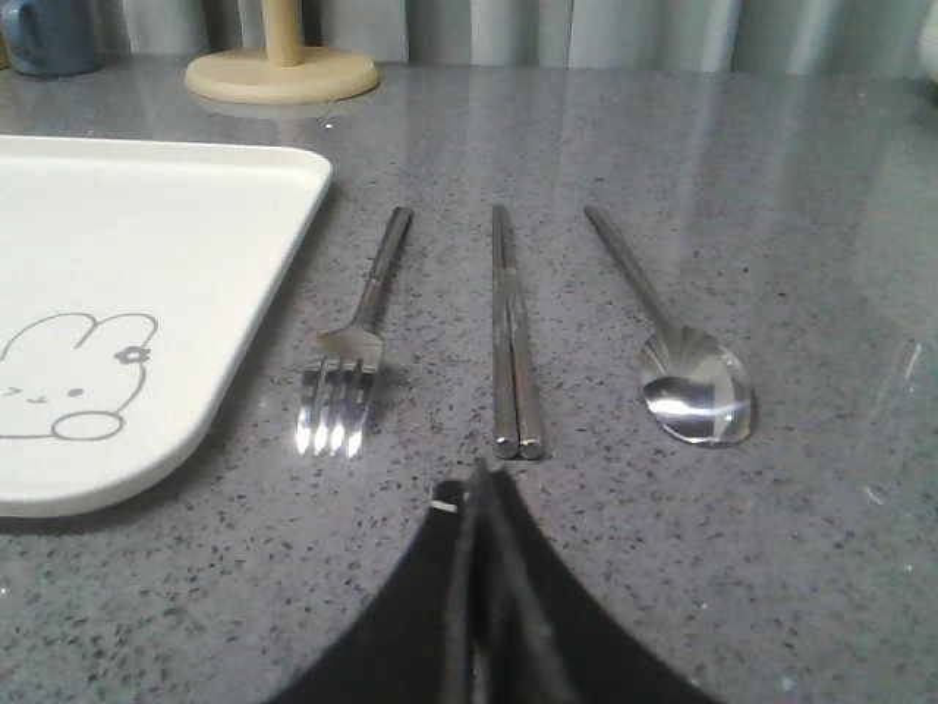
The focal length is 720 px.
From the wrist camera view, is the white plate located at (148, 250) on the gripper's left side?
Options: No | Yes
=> Yes
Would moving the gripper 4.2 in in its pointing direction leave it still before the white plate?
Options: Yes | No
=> Yes
